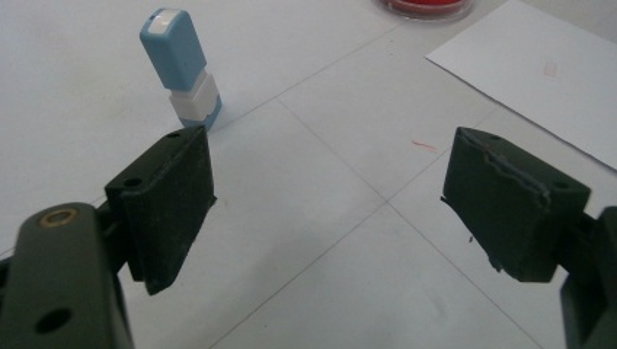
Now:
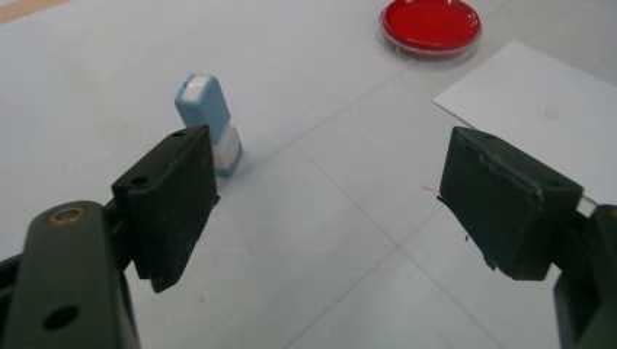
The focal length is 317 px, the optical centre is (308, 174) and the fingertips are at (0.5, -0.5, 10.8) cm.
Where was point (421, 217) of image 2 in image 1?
[411, 172]
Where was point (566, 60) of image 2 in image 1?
[567, 18]
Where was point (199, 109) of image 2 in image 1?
[167, 44]
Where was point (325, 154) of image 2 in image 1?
[310, 109]
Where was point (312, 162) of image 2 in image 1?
[296, 116]
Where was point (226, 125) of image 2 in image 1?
[201, 72]
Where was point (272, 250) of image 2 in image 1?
[251, 206]
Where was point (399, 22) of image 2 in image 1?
out of view
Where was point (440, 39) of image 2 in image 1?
out of view
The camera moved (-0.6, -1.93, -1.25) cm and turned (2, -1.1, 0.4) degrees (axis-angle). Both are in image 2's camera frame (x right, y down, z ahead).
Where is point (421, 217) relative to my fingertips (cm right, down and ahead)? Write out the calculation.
Same point in image 1: (411, 172)
Lens distortion: small
With the camera's turn undone = (411, 172) rotated by (-2, 1.1, -0.4) degrees = (418, 182)
Disparity in y = 182 - 217 = -35 px
Pixels from centre = 182 - 174 = 8 px
Depth = (focal length · move down - pixels from centre · move ahead) / disparity = (317 · (-1.93) - 8 · (-1.25)) / (-35) = (-611.81 - (-10)) / (-35) = -601.81 / (-35) = 17.2 cm
Right of the camera = (x - centre x) · depth / focal length = (421 - 308) · 17.2 / 317 = 6.1 cm
Down from the camera = (y - centre y) · depth / focal length = (217 - 174) · 17.2 / 317 = 2.3 cm
Offset = (right, down, depth) - fingertips = (6.1, 2.3, 17.2) - (0.5, -0.5, 10.8) = (5.6, 2.8, 6.4) cm
If I closed now, would that point be between the fingertips? no
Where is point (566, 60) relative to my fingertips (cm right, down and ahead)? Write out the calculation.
Same point in image 1: (567, 18)
Lens distortion: small
With the camera's turn undone = (567, 18) rotated by (-2, 1.1, -0.4) degrees = (572, 27)
Disparity in y = 27 - 60 = -33 px
Pixels from centre = 27 - 174 = -147 px
Depth = (focal length · move down - pixels from centre · move ahead) / disparity = (317 · (-1.93) - (-147) · (-1.25)) / (-33) = (-611.81 - 183.75) / (-33) = -795.56 / (-33) = 24.1 cm
Right of the camera ≈ 19.9 cm
Down from the camera ≈ -8.8 cm
Offset = (right, down, depth) - fingertips = (19.9, -8.8, 24.1) - (0.5, -0.5, 10.8) = (19.4, -8.3, 13.3) cm
If I closed now, would that point be between the fingertips? no
